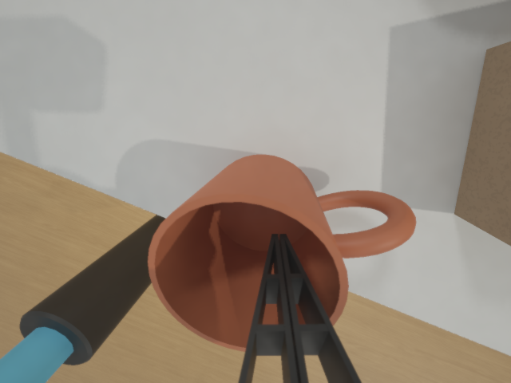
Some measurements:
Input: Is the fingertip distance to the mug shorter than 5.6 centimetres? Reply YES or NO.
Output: NO.
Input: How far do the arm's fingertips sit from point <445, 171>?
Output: roughly 12.0 centimetres
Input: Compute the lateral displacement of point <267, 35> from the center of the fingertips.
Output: Roughly 0.5 centimetres to the left for point <267, 35>.
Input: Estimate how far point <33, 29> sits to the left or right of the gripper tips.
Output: Should be 15.7 centimetres to the left.
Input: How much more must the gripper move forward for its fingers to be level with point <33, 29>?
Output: Still 10.0 centimetres.
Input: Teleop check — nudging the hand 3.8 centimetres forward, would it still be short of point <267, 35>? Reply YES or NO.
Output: YES.
